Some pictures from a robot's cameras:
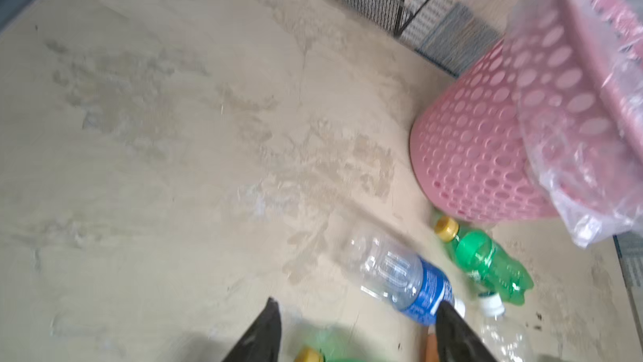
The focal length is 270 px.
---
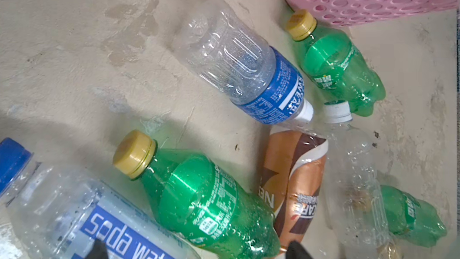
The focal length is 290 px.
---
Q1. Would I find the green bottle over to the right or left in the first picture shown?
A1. right

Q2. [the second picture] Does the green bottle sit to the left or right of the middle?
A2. right

